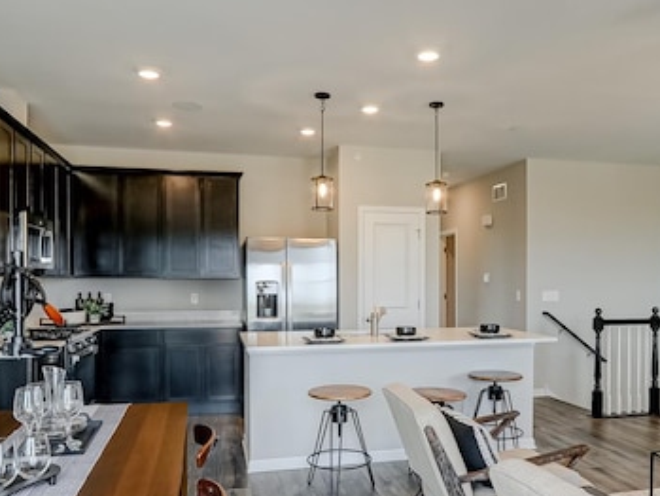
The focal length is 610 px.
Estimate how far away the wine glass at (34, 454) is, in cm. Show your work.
Endpoints: (26, 428), (26, 479)
Physical size ~ 14.8 cm
Size in the image = 479 - 428 = 51 px
Distance = focal length * physical size / size in the image = 610 * 14.8 / 51 = 177.0 cm
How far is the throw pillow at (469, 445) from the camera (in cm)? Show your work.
Endpoints: (451, 409), (479, 473)
Physical size ~ 28.9 cm
Size in the image = sqrt((479 - 451)**2 + (473 - 409)**2) = 70 px
Distance = focal length * physical size / size in the image = 610 * 28.9 / 70 = 251.8 cm
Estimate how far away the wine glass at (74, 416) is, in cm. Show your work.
Endpoints: (73, 379), (79, 451)
Physical size ~ 24.5 cm
Size in the image = sqrt((79 - 73)**2 + (451 - 379)**2) = 72 px
Distance = focal length * physical size / size in the image = 610 * 24.5 / 72 = 207.6 cm
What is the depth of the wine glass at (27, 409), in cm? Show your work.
Endpoints: (34, 382), (34, 430)
Physical size ~ 14.6 cm
Size in the image = 430 - 382 = 48 px
Distance = focal length * physical size / size in the image = 610 * 14.6 / 48 = 185.5 cm
